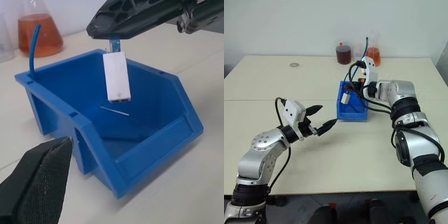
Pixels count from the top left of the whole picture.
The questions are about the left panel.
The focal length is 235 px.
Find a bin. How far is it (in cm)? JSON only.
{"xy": [152, 137], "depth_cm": 21.1}
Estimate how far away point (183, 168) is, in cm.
24.1
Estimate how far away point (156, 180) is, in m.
0.23
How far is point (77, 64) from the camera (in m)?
0.29
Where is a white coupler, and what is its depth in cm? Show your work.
Pixel: (115, 78)
Opposite edges: (105, 78), (128, 75)
Apparent size = √((128 − 105)² + (78 − 75)²) = 23 px
True size ≈ 1.7 cm
Depth = focal length × true size / apparent size = 235 × 1.7 / 23 = 17.4 cm
